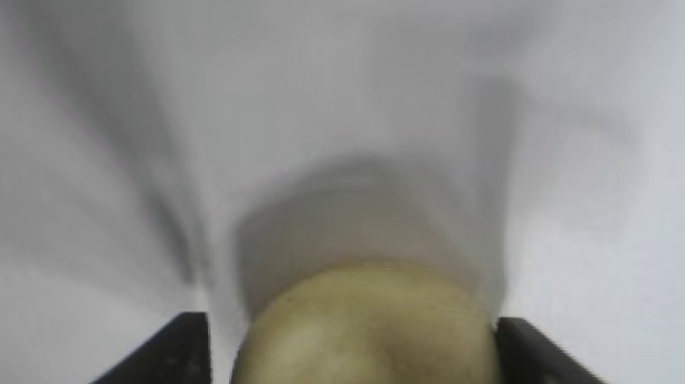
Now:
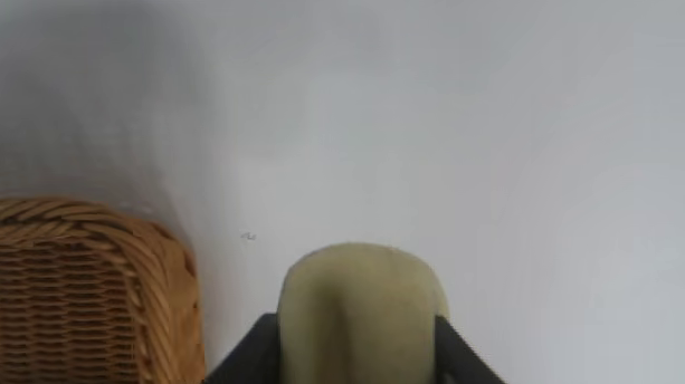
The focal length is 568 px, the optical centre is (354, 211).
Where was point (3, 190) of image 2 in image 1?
out of view
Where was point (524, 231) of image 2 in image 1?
[595, 8]
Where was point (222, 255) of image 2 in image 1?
out of view
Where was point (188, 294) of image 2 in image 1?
out of view
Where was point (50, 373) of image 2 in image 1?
out of view
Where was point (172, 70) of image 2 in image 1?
out of view
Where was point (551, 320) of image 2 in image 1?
[641, 233]
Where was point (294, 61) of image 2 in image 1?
out of view
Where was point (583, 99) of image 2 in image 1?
out of view
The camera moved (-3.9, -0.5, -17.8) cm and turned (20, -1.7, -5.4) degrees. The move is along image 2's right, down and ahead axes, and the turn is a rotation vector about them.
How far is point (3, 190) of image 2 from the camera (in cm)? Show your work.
Match in image 1: out of view, so can't triangulate
Depth by eye: about 31.1 cm
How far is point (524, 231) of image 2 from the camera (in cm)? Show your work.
Match in image 1: (595, 8)
Lens distortion: small
With the camera's turn undone = (595, 8) rotated by (-20, 1.7, 5.4) degrees = (610, 236)
Disparity in x = 610 - 524 = 86 px
Pixels from centre = 610 - 354 = 256 px
Depth = (focal length * move right - pixels from centre * move ahead) / disparity = (568 * (-3.9) - 256 * (-17.8)) / 86 = (-2215.2 - (-4556.8)) / 86 = 2341.6 / 86 = 27.2 cm
